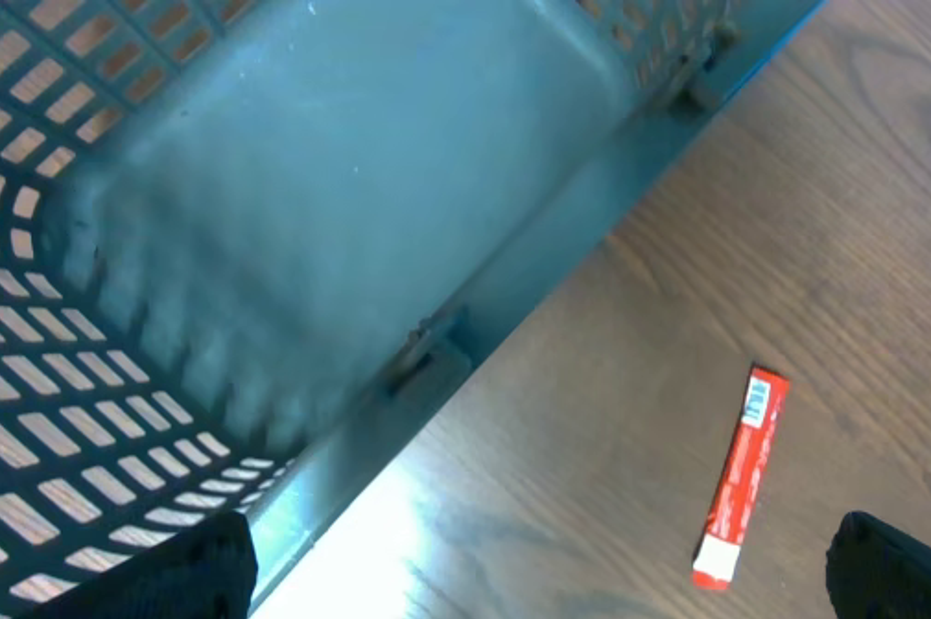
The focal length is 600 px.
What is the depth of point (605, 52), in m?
0.436
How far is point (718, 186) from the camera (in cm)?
44.7
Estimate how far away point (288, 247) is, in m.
0.407
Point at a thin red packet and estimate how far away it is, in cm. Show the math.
Pixel: (745, 463)
Endpoints: (706, 589), (772, 372)
Size in pixels = sqrt((772 - 706)^2 + (589 - 372)^2) = 227 px
Real size: about 16.2 cm
Distance from the camera = focal length * real size / size in pixels = 600 * 16.2 / 227 = 42.8 cm
